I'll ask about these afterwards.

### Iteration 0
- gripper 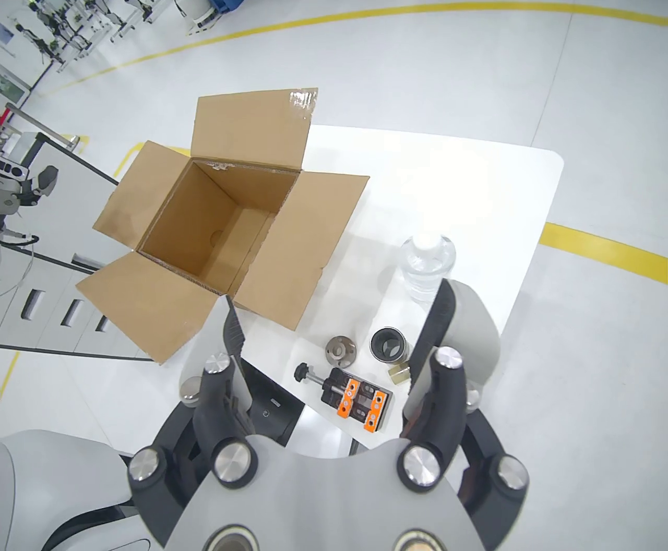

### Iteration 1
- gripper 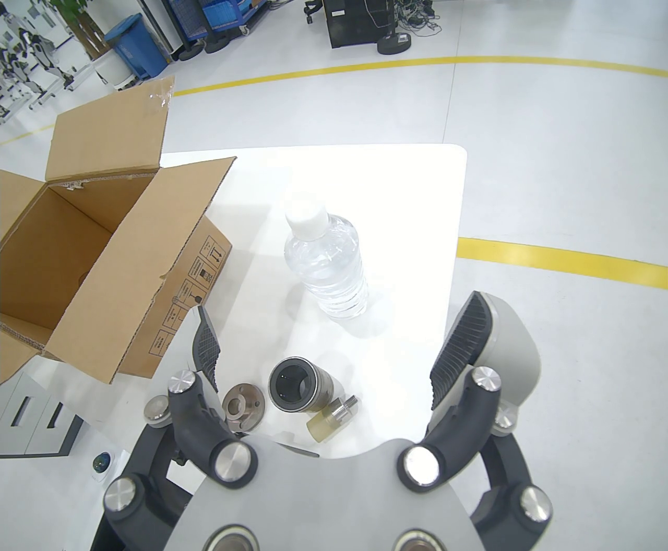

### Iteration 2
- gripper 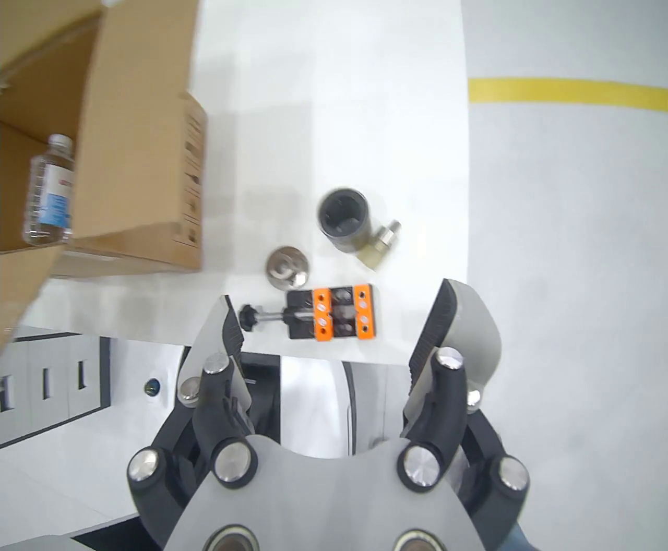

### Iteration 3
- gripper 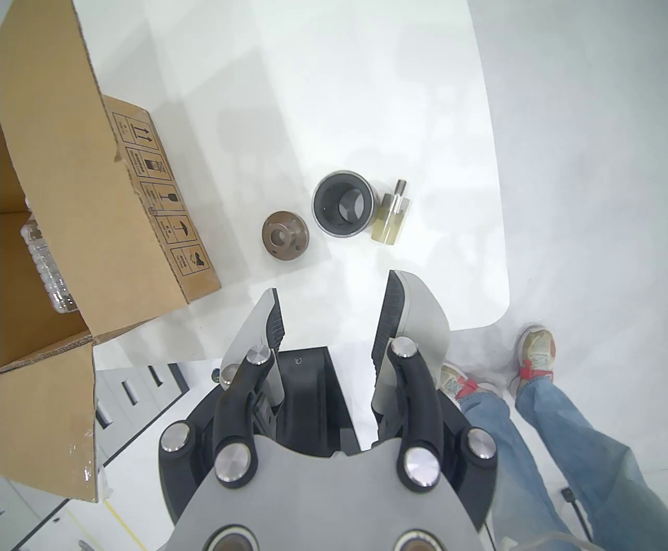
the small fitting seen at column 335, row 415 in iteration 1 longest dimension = 0.06 m
